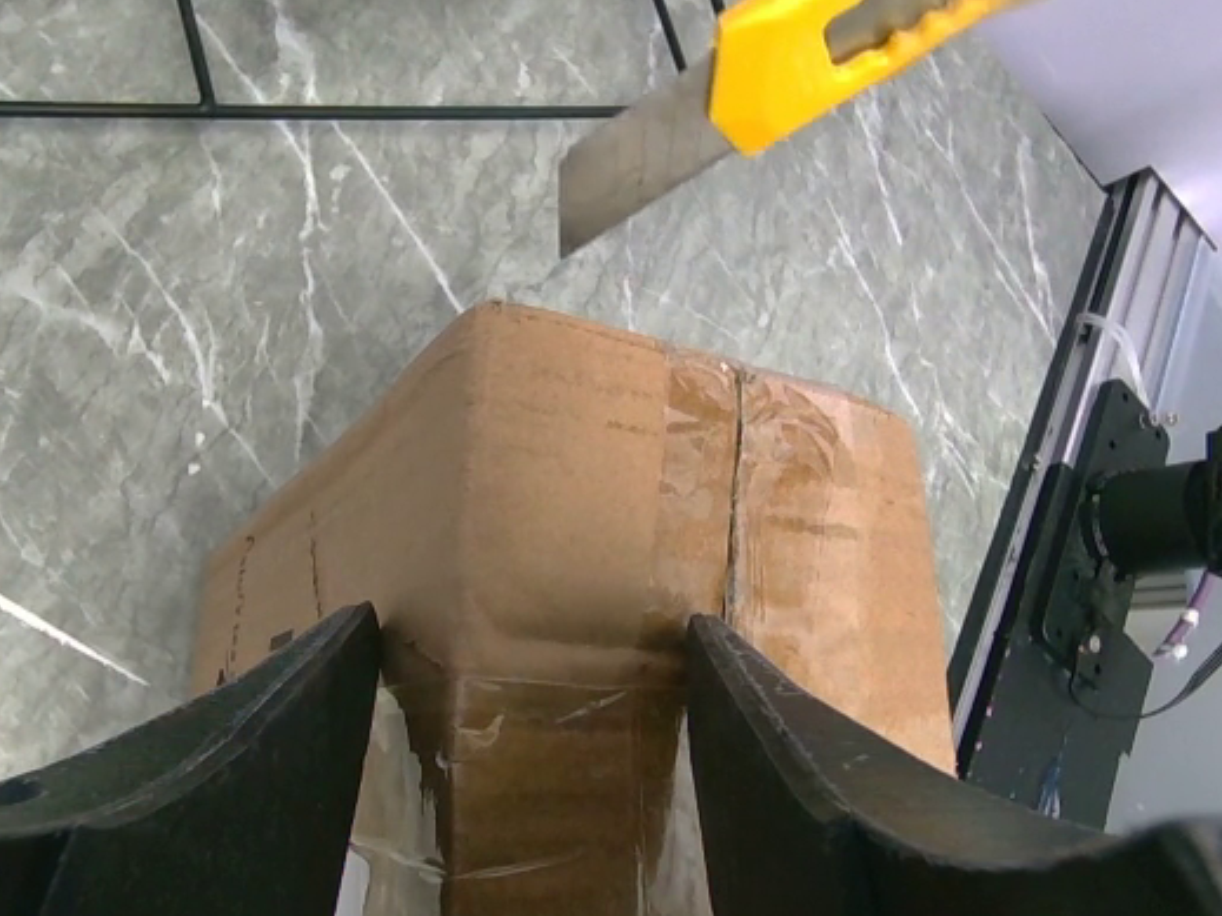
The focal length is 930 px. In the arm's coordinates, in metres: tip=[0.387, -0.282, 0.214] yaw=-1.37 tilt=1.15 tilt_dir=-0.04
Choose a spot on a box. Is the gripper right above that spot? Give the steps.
Box: pixel (559, 488)
Where the gripper would land: (527, 633)
Offset right in the picture ≈ -0.004 m
Offset up in the picture ≈ 0.020 m
Picture right, in the arm's axes = (cos(yaw), sin(yaw)) = (cos(-1.37), sin(-1.37)) = (0.199, -0.980)
Picture up, in the arm's axes = (-sin(yaw), cos(yaw)) = (0.980, 0.199)
Move = offset right · picture right + offset up · picture up = -0.004 · (0.199, -0.980) + 0.020 · (0.980, 0.199) = (0.019, 0.008) m
Goal = tip + move = (0.387, -0.282) + (0.019, 0.008) = (0.406, -0.274) m
Length of the move = √(0.019² + 0.008²) = 0.021 m
Lined up (within 0.02 m)? 0.021 ≥ 0.02, so no
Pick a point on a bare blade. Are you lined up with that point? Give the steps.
Bare blade: pixel (665, 140)
Where the gripper would land: (527, 633)
Offset right in the picture ≈ 0.004 m
Offset up in the picture ≈ 0.071 m
Picture right, in the arm's axes = (cos(yaw), sin(yaw)) = (cos(-1.37), sin(-1.37)) = (0.199, -0.980)
Picture up, in the arm's axes = (-sin(yaw), cos(yaw)) = (0.980, 0.199)
Move = offset right · picture right + offset up · picture up = 0.004 · (0.199, -0.980) + 0.071 · (0.980, 0.199) = (0.070, 0.010) m
Goal = tip + move = (0.387, -0.282) + (0.070, 0.010) = (0.457, -0.272) m
Length of the move = √(0.070² + 0.010²) = 0.071 m
Lined up (within 0.02 m)? 0.071 ≥ 0.02, so no
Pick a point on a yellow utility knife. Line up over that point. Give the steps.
Yellow utility knife: pixel (841, 22)
Where the gripper would land: (527, 633)
Offset right in the picture ≈ 0.017 m
Offset up in the picture ≈ 0.079 m
Picture right, in the arm's axes = (cos(yaw), sin(yaw)) = (cos(-1.37), sin(-1.37)) = (0.199, -0.980)
Picture up, in the arm's axes = (-sin(yaw), cos(yaw)) = (0.980, 0.199)
Move = offset right · picture right + offset up · picture up = 0.017 · (0.199, -0.980) + 0.079 · (0.980, 0.199) = (0.081, -0.001) m
Goal = tip + move = (0.387, -0.282) + (0.081, -0.001) = (0.468, -0.283) m
Length of the move = √(0.081² + (-0.001)²) = 0.081 m
Lined up to begin with (within 0.02 m)? 0.081 ≥ 0.02, so no
